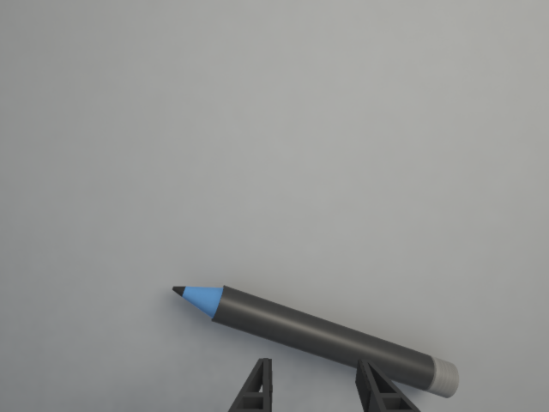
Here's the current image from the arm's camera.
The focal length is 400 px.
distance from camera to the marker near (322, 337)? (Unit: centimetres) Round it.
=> 18 cm
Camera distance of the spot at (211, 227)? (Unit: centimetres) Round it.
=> 17 cm
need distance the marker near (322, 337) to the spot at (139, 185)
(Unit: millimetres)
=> 103 mm
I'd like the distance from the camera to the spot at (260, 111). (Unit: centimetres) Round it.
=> 16 cm
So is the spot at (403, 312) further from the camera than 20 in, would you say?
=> no
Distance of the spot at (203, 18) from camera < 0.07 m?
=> no
